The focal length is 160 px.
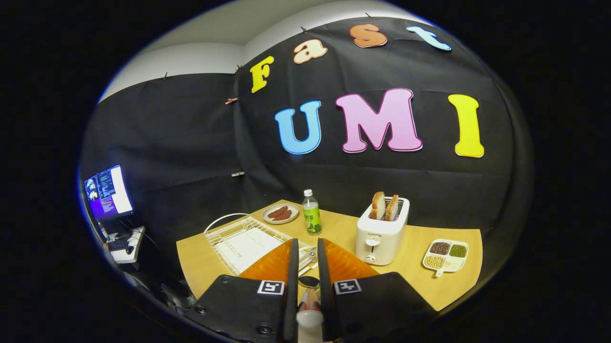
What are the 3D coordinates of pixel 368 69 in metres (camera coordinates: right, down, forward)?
(0.262, -0.567, 0.502)

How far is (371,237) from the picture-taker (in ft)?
1.099

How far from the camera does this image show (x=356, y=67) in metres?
0.527

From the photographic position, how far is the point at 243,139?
44.49 inches

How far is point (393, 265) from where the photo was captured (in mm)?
340

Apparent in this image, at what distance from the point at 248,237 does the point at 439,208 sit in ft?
2.795

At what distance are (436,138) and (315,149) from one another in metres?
0.586

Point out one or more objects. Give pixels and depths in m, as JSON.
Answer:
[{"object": "counter", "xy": [343, 229], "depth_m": 0.602}, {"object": "bottle", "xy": [311, 213], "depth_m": 0.557}, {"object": "dish rack", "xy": [243, 240], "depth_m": 0.569}, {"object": "glossy plastic toaster", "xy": [381, 233], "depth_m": 0.320}]

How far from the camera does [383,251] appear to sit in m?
0.327

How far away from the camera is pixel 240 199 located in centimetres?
115.9

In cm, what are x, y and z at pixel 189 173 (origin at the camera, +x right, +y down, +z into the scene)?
(-84.2, -4.0, 84.6)

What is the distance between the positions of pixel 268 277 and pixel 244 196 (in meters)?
1.236

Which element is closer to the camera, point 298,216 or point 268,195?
point 298,216

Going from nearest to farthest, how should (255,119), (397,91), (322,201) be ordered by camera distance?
1. (397,91)
2. (322,201)
3. (255,119)

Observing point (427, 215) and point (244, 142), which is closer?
point (427, 215)

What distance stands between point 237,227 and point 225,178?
0.569 metres

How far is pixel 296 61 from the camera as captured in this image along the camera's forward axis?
0.678m

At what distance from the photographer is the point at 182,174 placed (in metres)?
0.802
